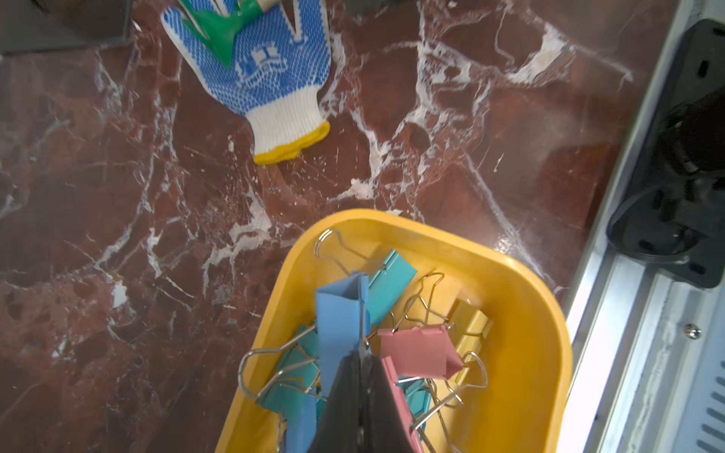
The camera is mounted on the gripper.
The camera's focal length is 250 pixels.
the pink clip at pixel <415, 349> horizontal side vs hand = right
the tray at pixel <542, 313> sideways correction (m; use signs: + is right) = 0.102
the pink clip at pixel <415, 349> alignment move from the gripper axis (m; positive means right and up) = 0.032, -0.041
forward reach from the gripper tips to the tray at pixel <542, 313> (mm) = 45
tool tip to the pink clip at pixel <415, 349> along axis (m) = 0.040
